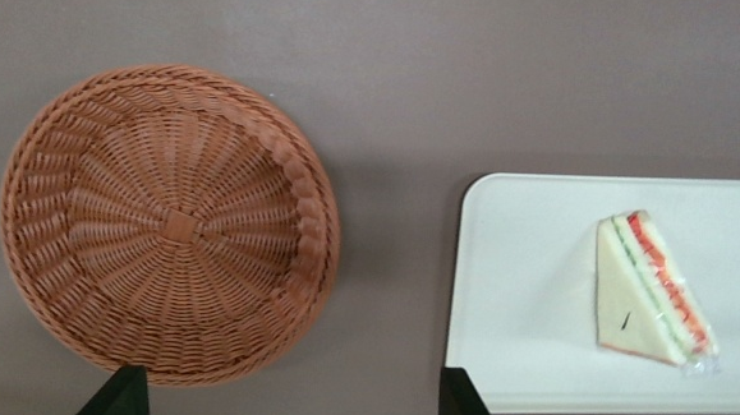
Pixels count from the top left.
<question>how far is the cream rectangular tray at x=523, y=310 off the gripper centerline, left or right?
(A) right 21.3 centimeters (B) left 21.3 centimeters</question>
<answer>A</answer>
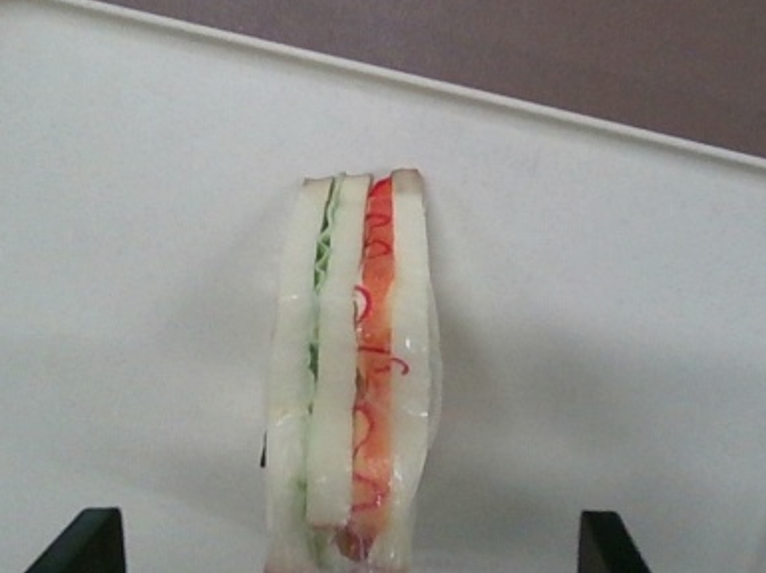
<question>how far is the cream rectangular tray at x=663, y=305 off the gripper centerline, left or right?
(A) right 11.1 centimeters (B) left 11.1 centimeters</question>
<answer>A</answer>
